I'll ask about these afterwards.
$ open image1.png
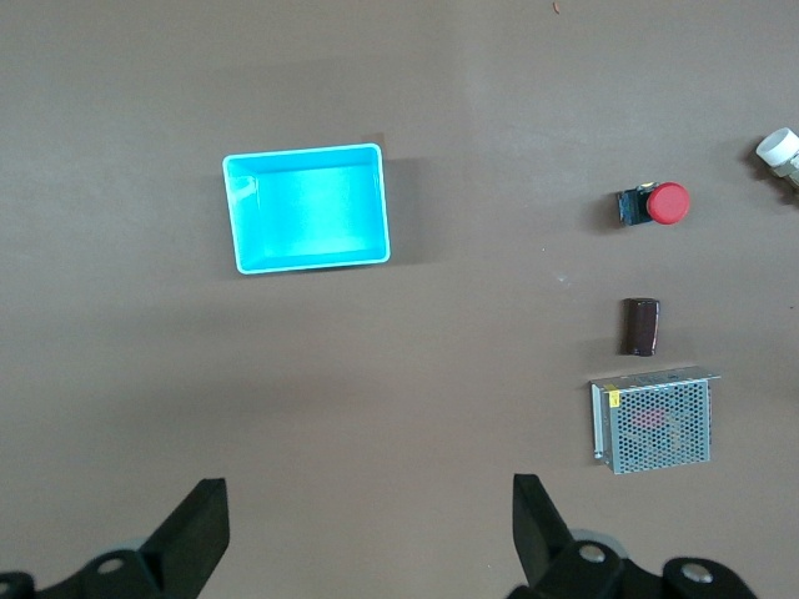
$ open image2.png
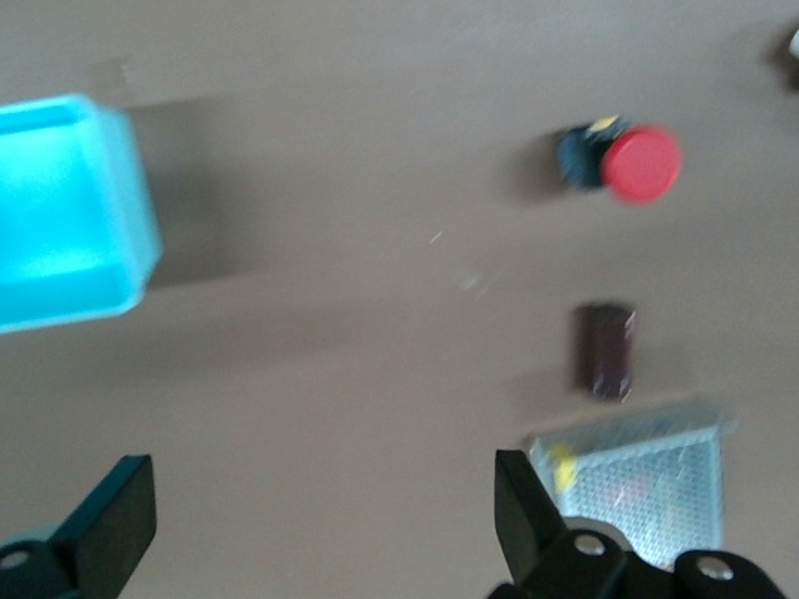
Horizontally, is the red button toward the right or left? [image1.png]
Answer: Right.
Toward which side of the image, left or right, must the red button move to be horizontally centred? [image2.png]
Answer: Left.
